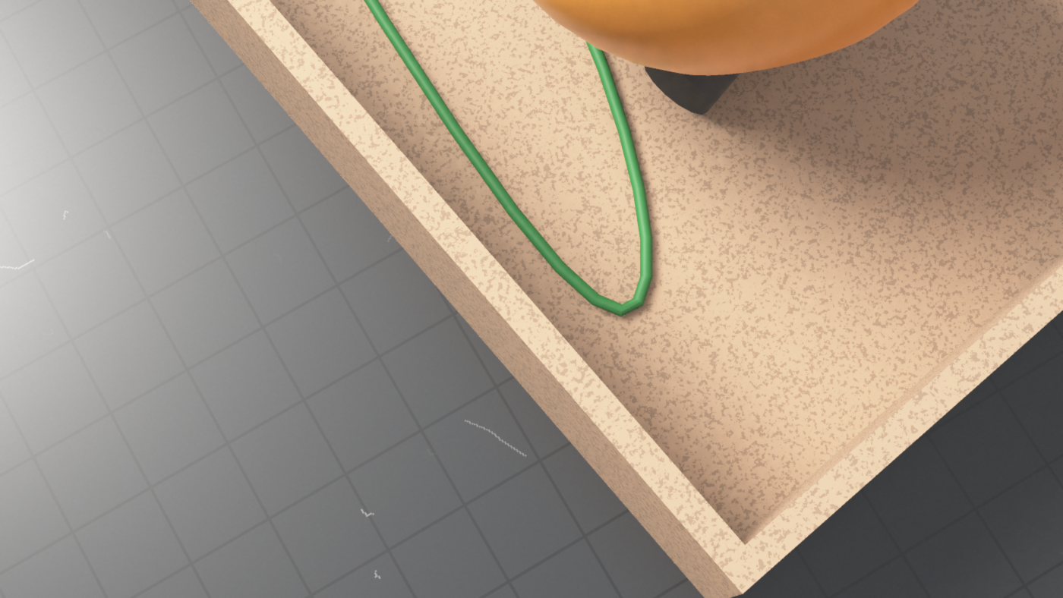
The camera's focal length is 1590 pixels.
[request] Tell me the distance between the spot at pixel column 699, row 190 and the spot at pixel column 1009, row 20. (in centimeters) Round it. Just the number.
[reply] 11
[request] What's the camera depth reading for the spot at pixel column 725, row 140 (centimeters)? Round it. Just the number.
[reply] 49
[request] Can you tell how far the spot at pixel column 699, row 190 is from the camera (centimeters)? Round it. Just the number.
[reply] 49
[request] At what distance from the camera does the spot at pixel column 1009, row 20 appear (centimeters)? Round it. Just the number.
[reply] 50
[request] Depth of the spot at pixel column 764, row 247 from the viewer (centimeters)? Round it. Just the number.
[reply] 48
